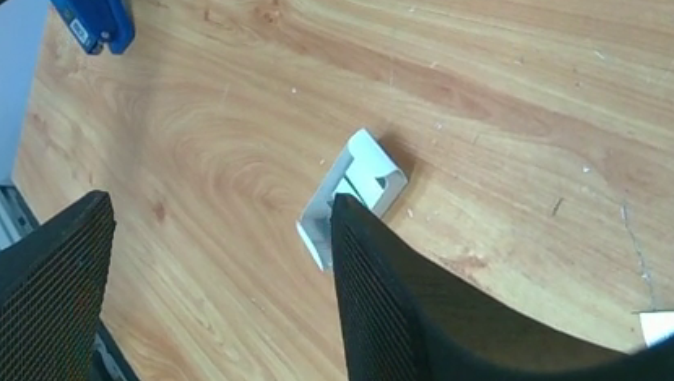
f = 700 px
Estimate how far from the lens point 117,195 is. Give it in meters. About 0.545 m from the camera.
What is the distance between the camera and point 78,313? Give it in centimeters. Roughly 11.3 cm.
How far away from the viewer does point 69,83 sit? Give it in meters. I'd say 0.642 m.
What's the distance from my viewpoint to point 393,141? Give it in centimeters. It's about 32.7 cm away.
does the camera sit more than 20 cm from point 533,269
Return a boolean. True
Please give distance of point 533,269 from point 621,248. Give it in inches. 1.3 in or so.
